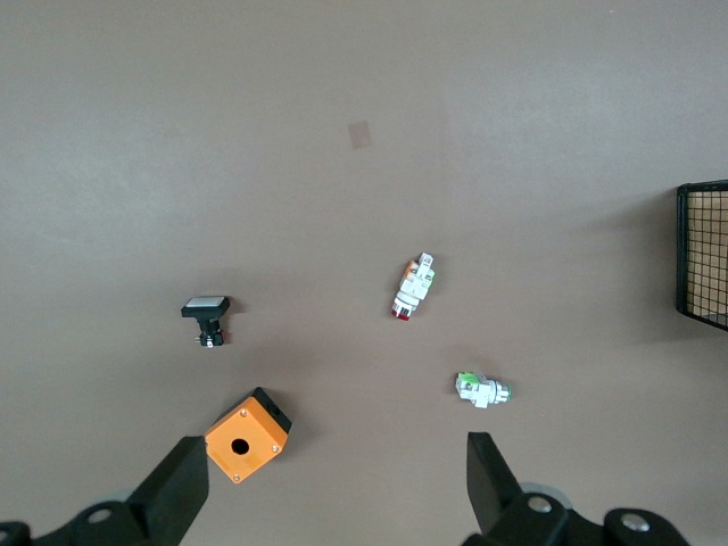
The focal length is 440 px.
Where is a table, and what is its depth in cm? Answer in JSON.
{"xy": [341, 114], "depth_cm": 51.3}
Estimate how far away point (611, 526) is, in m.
0.10
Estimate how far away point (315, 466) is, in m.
0.60
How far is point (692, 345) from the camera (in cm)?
55.3
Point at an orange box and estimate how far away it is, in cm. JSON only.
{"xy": [247, 436], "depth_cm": 52.3}
